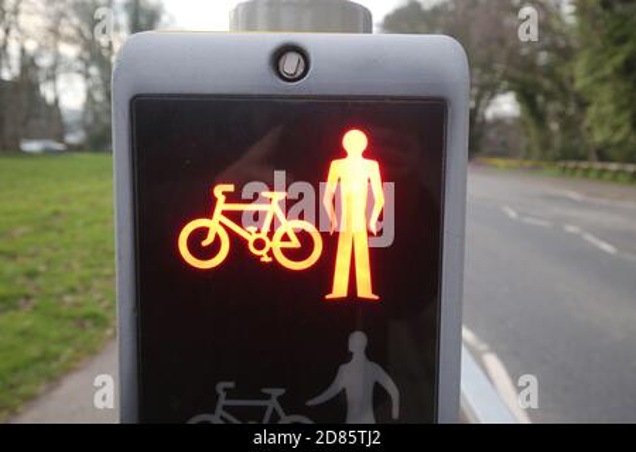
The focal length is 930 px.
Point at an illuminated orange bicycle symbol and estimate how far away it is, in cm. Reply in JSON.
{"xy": [252, 233], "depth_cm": 50.1}
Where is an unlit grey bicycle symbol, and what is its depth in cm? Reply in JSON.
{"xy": [265, 403], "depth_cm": 51.5}
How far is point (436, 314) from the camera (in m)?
0.51
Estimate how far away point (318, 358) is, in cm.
50.9
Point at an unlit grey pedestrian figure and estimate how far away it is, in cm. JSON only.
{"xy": [359, 384], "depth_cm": 51.1}
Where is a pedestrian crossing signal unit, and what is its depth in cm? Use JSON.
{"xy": [289, 228], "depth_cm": 49.8}
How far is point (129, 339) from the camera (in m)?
0.51
